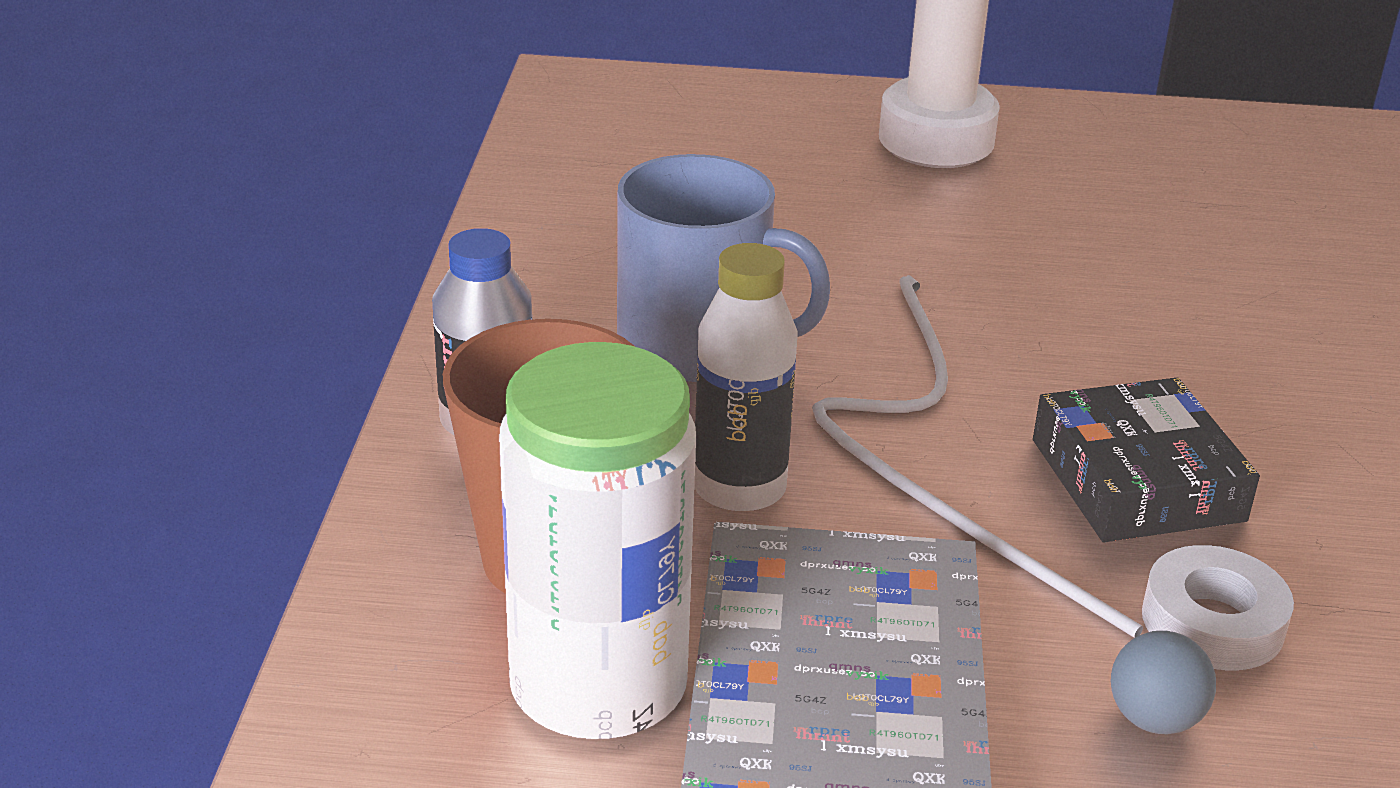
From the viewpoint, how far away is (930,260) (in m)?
1.077

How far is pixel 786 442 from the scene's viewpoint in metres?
0.863

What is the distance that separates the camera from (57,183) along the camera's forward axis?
259.4cm

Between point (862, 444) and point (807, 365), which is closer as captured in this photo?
point (862, 444)

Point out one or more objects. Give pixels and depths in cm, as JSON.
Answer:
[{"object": "ball", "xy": [1163, 682], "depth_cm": 72.9}]

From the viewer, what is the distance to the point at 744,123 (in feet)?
4.013

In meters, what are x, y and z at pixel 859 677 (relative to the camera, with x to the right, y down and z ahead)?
(0.067, 0.119, 0.753)

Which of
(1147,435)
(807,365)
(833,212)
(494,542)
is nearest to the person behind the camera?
(494,542)

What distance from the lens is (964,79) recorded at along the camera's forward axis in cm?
115.7

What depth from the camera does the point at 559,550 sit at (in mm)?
681

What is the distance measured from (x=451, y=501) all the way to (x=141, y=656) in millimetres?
1039

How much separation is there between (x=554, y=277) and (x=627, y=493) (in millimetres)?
401

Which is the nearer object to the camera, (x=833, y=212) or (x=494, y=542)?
(x=494, y=542)

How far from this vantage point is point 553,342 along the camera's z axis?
816mm

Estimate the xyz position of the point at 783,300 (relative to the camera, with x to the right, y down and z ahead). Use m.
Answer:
(0.039, -0.043, 0.828)

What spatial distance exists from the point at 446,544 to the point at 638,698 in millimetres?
159

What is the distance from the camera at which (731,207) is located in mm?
986

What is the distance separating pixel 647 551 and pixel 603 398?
62mm
